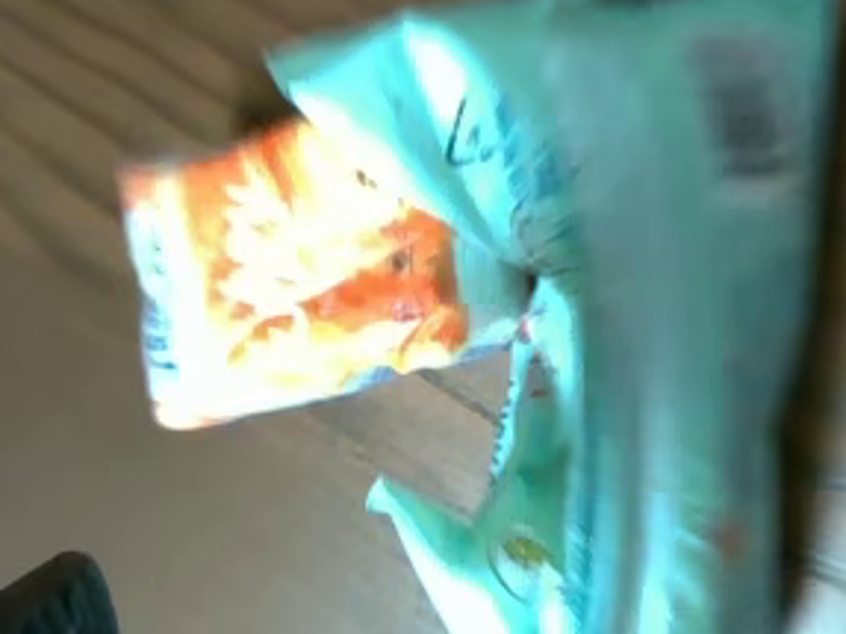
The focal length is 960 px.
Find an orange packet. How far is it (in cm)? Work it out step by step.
Pixel: (319, 293)
Edges: (284, 126), (351, 392)
Span in pixels = sqrt((351 - 284)^2 + (392 - 126)^2) = 274 px
Physical span: about 4.5 cm
Distance from the camera = focal length * physical span / span in pixels = 960 * 4.5 / 274 = 15.8 cm
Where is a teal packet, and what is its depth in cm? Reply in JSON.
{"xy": [602, 125], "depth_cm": 12.3}
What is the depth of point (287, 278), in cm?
15.3
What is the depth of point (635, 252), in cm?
12.1
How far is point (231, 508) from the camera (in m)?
0.21
